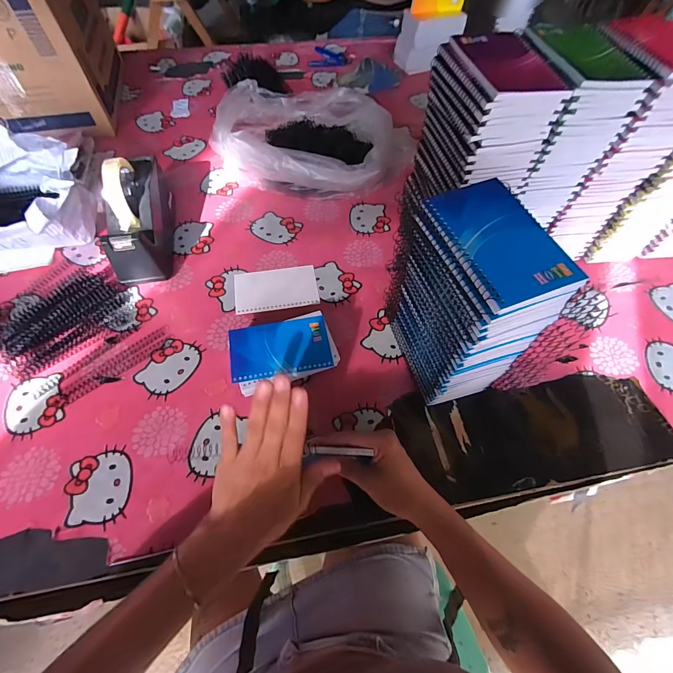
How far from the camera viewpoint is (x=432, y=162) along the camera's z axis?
46.8 centimetres

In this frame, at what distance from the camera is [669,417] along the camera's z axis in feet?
1.558

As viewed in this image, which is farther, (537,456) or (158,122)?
(158,122)

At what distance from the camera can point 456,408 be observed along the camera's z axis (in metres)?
0.474

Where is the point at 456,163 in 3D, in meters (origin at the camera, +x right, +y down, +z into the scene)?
(0.141, -0.204, 0.415)

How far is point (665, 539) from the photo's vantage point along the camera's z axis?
1.233 m

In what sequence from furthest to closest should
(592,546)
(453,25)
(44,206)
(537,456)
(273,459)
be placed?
(592,546) → (453,25) → (44,206) → (537,456) → (273,459)

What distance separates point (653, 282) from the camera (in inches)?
23.32

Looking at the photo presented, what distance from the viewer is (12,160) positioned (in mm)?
568

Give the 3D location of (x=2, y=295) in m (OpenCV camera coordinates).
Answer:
(-0.529, -0.065, 0.559)

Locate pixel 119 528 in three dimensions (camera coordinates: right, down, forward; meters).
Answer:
(-0.243, 0.214, 0.394)

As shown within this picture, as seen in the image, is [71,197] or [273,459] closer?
[273,459]

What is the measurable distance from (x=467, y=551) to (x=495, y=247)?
0.291m

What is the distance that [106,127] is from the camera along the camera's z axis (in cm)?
76.4

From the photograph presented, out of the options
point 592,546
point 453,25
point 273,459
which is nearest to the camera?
point 273,459

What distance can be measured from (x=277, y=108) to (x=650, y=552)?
5.775ft

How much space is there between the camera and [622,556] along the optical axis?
118.8 cm

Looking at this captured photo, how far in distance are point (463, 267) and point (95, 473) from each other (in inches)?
18.53

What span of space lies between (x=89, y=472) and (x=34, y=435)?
9.7 cm

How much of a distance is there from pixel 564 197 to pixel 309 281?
1.251 feet

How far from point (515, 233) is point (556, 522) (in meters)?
1.278

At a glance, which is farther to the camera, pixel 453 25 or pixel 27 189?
pixel 453 25

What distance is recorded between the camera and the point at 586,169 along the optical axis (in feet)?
1.478
